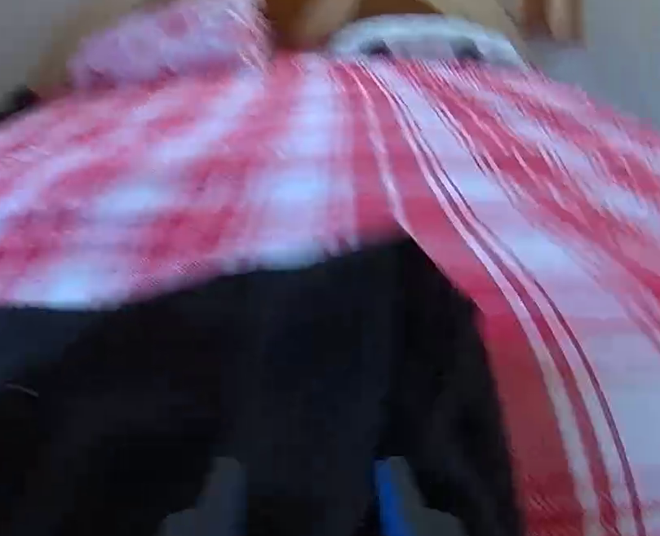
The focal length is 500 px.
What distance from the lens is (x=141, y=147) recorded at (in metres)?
0.60

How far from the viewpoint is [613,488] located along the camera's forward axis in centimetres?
14.4

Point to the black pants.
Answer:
[153,407]

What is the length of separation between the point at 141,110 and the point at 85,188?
470mm

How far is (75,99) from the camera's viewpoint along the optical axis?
3.829 feet

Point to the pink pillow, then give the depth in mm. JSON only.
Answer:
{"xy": [170, 36], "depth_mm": 1198}

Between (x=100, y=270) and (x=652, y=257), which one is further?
(x=100, y=270)

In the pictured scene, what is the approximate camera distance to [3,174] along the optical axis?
59.0 centimetres

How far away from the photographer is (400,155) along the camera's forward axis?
0.53 m

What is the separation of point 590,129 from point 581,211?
1.401ft

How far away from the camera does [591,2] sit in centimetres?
158.6

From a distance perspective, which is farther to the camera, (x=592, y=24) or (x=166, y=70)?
(x=592, y=24)

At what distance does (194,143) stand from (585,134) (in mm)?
569

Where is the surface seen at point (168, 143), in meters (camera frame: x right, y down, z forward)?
(-0.206, -0.167, 0.619)

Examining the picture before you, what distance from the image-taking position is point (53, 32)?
5.199 ft

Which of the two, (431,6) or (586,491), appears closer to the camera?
(586,491)

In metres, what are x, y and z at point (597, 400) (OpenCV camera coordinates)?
(0.108, 0.049, 0.176)

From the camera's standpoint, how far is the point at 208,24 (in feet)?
3.95

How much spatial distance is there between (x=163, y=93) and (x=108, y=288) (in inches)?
32.99
